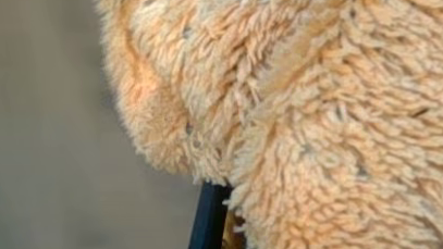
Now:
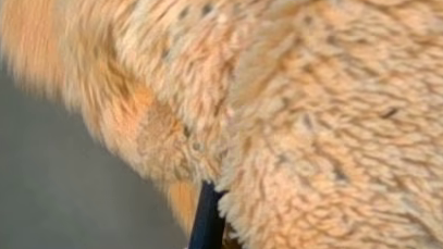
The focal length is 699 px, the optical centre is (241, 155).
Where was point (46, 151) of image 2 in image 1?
out of view
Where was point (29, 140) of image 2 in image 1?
out of view
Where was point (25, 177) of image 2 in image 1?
out of view
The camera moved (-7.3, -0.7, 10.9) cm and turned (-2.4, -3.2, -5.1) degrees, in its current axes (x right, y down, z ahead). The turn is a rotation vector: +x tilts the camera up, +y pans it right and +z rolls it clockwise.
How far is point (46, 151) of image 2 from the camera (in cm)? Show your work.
Match in image 1: out of view, so can't triangulate
Depth ≈ 24.5 cm
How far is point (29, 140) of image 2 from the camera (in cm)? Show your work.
Match in image 1: out of view, so can't triangulate
Depth ≈ 24.7 cm
